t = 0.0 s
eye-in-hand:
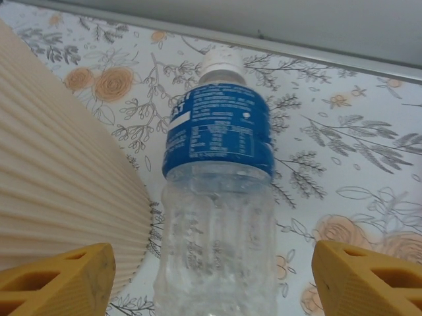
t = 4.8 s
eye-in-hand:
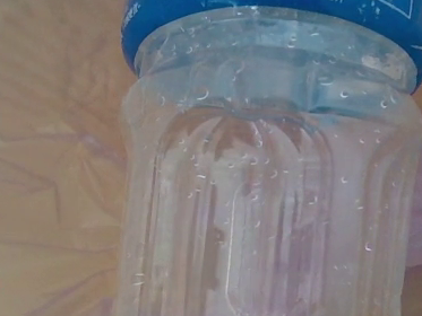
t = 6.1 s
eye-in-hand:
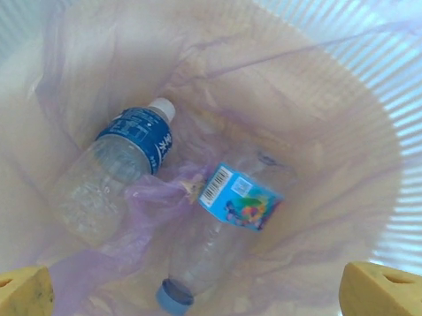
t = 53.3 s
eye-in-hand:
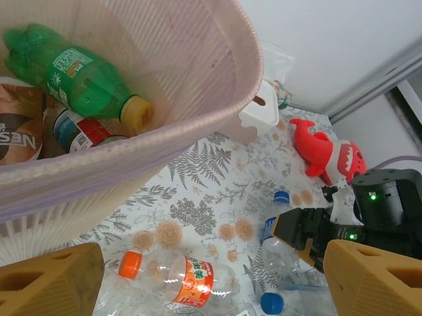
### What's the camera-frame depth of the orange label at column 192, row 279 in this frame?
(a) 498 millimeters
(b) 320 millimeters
b

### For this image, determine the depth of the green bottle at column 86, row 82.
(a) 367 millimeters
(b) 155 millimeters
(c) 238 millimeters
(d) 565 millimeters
c

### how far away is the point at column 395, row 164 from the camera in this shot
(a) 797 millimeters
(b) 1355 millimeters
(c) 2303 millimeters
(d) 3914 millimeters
a

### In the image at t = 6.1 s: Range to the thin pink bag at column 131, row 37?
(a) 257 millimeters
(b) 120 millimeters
a

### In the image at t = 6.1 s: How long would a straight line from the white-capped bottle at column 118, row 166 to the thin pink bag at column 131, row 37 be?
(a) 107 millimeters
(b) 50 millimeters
a

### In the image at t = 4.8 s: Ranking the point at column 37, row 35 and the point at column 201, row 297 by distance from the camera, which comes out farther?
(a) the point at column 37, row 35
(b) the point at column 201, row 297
a

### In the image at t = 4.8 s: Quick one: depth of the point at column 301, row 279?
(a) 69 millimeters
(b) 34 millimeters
a

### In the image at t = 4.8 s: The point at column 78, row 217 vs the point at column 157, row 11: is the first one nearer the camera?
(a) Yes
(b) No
b

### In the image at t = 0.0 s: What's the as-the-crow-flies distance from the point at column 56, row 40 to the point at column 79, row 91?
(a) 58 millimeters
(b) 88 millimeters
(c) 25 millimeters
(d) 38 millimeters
b

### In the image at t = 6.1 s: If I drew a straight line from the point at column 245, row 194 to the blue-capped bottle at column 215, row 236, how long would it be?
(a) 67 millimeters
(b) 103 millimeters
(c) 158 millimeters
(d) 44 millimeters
d

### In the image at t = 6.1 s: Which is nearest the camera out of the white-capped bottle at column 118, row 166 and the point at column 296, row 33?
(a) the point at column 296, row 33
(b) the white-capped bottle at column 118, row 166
a

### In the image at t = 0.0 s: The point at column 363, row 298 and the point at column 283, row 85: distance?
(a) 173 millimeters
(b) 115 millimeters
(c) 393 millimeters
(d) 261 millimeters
a

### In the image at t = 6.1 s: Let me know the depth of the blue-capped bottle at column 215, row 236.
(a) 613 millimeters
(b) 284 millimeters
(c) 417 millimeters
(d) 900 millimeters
b

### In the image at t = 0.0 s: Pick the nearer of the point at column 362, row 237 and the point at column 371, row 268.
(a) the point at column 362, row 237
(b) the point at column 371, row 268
b

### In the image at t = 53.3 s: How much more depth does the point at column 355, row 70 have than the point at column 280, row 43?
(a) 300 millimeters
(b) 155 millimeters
b

